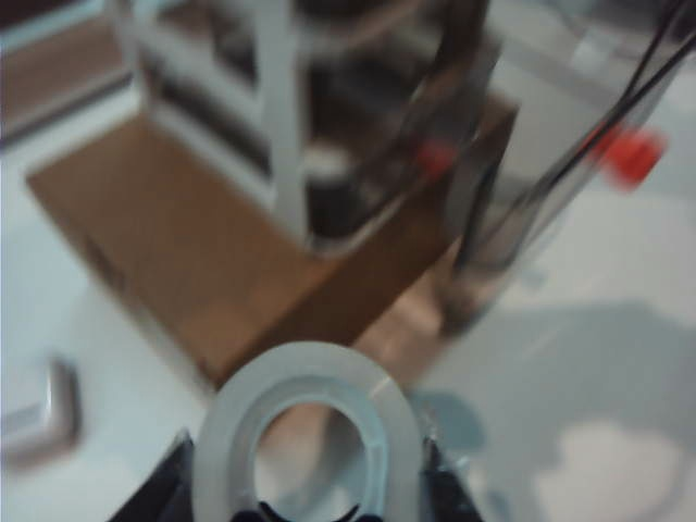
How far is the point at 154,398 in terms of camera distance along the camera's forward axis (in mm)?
298

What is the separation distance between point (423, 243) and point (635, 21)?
1.392 ft

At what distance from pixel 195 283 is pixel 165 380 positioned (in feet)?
0.344

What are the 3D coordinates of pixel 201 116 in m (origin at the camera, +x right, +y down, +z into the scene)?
(-0.082, -0.077, 0.261)

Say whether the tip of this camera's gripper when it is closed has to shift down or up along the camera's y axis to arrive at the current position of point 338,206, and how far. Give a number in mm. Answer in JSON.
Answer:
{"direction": "up", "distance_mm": 64}

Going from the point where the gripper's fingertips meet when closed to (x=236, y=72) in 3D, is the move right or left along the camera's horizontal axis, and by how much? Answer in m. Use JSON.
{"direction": "left", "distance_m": 0.040}

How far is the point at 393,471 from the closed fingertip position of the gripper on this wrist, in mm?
17

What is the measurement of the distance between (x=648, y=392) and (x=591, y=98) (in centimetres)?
28.3

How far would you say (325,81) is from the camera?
0.179 meters

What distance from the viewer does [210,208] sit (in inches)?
10.04

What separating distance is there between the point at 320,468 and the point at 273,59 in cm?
21.3

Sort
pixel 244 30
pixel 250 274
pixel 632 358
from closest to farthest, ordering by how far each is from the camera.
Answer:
pixel 244 30, pixel 250 274, pixel 632 358

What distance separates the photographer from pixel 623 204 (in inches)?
15.20

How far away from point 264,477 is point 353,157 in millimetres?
183

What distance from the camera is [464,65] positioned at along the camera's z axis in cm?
23.8

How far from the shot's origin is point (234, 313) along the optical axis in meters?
0.223

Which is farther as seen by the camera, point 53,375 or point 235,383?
point 53,375

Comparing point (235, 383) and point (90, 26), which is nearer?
point (235, 383)

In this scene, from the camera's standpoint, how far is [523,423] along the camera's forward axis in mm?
289

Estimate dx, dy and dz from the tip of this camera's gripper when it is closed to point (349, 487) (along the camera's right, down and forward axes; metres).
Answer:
(0.005, 0.084, 0.174)

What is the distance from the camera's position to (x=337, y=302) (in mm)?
266

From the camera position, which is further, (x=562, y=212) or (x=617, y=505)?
(x=562, y=212)

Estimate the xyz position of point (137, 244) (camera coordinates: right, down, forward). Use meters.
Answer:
(-0.107, -0.009, 0.243)

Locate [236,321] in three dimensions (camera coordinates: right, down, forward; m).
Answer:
(-0.054, 0.026, 0.221)

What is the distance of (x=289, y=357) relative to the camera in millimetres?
112

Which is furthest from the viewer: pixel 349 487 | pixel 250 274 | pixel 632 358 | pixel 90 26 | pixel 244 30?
pixel 90 26

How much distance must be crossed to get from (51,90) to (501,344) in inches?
17.74
